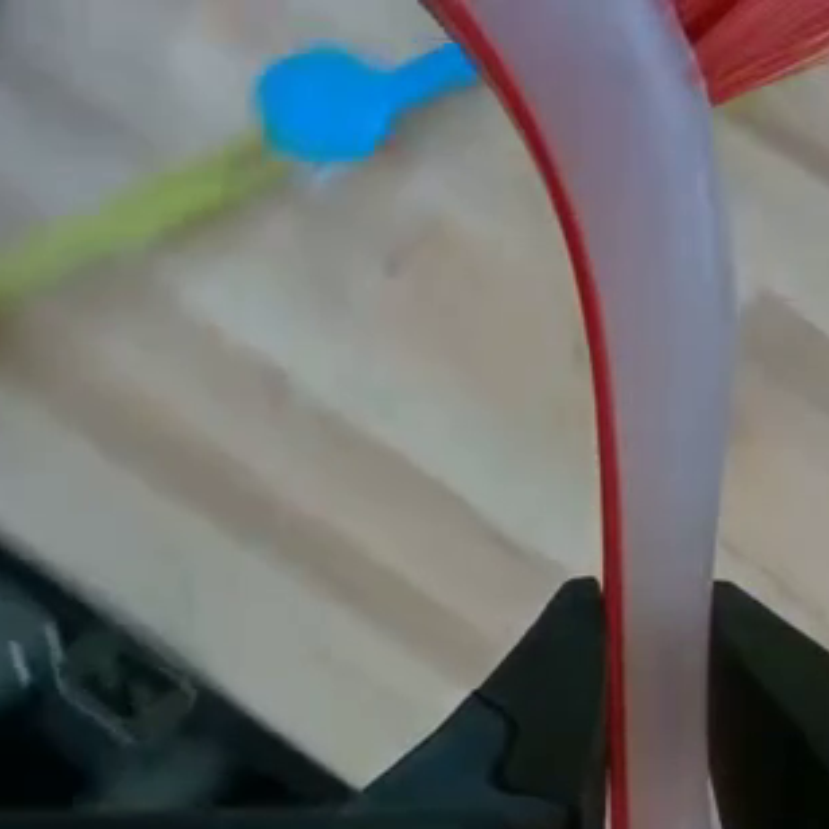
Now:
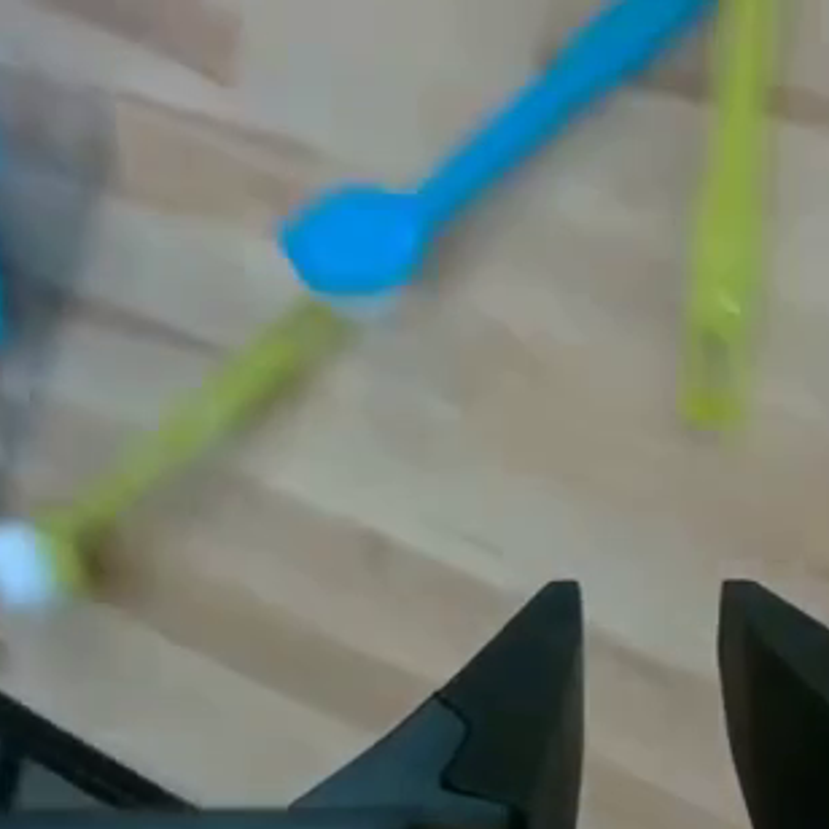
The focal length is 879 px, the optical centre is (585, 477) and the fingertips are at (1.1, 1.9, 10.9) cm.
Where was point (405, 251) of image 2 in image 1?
[372, 132]
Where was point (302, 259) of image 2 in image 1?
[273, 112]
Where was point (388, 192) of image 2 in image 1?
[366, 65]
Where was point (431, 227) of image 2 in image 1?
[399, 113]
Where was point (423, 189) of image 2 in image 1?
[399, 71]
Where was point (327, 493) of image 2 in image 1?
[241, 323]
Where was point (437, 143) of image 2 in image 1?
[418, 26]
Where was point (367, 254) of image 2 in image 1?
[337, 125]
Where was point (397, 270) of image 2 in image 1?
[362, 149]
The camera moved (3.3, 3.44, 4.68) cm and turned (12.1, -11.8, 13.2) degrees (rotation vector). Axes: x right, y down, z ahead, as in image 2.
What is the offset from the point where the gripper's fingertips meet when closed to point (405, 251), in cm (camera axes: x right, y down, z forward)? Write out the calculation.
In image 1: (372, 132)
Lens distortion: small
Corrected for the turn = (372, 132) rotated by (-12.1, 11.8, -13.2) degrees = (516, 371)
Parallax in y = 371 − 251 = 120 px
Pixels from centre = 371 − 477 = -106 px
Depth = (focal length × move down − pixels from centre × move ahead) / parallax = (879 × 3.44 − (-106) × 4.68) / 120 = (3023.76 − (-496.08)) / 120 = 3519.84 / 120 = 29.3 cm
Right of the camera = (x − centre x) × depth / focal length = (405 − 585) × 29.3 / 879 = -6.0 cm
Down from the camera = (y − centre y) × depth / focal length = (251 − 477) × 29.3 / 879 = -7.5 cm
Offset = (right, down, depth) − fingertips = (-6.0, -7.5, 29.3) − (1.1, 1.9, 10.9) = (-7.1, -9.4, 18.4) cm
Between the fingers? no
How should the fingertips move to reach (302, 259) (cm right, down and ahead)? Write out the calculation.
In image 1: (273, 112)
Lens distortion: small
Corrected for the turn = (273, 112) rotated by (-12.1, 11.8, -13.2) degrees = (429, 379)
Parallax in x = 429 − 302 = 127 px
Pixels from centre = 429 − 585 = -156 px
Depth = (focal length × move right − pixels from centre × move ahead) / parallax = (879 × 3.3 − (-156) × 4.68) / 127 = (2900.7 − (-730.08)) / 127 = 3630.78 / 127 = 28.6 cm
Right of the camera = (x − centre x) × depth / focal length = (302 − 585) × 28.6 / 879 = -9.2 cm
Down from the camera = (y − centre y) × depth / focal length = (259 − 477) × 28.6 / 879 = -7.1 cm
Offset = (right, down, depth) − fingertips = (-9.2, -7.1, 28.6) − (1.1, 1.9, 10.9) = (-10.3, -9.0, 17.7) cm
Between the fingers? no
